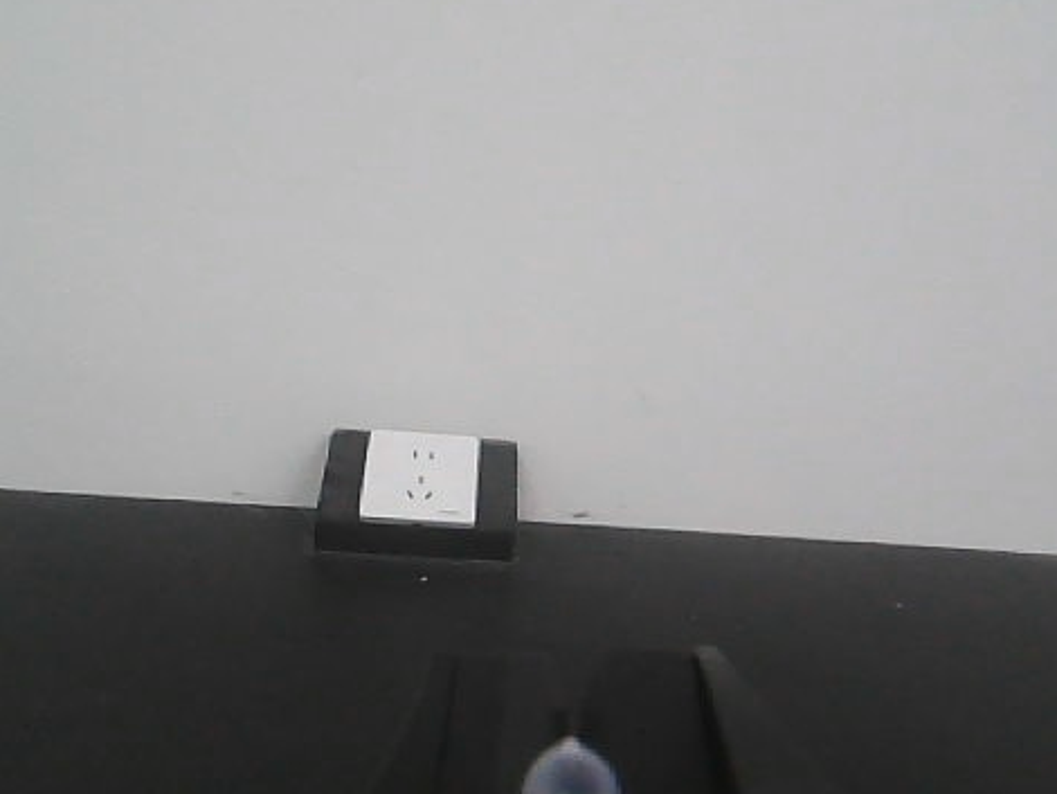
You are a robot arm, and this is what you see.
A gripper closing on the white wall socket needs an opening of about 84 mm.
